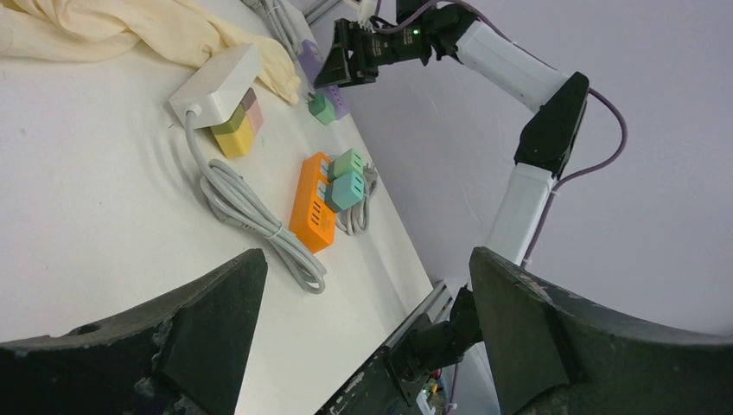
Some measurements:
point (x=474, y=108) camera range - 0.809 m
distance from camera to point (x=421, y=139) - 0.859 m
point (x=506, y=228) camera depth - 0.512 m
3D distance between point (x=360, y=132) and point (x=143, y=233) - 0.657 m
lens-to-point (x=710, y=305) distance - 0.676 m
